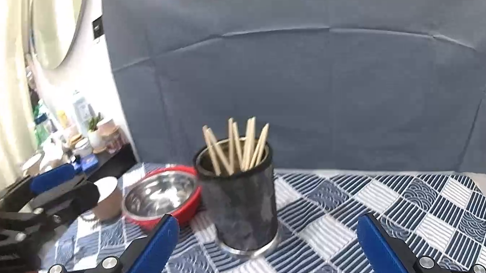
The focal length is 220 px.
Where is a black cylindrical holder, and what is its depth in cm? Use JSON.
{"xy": [240, 201], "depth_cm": 27.0}
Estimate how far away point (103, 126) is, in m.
0.54
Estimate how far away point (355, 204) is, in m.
0.40
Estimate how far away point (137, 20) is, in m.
0.41
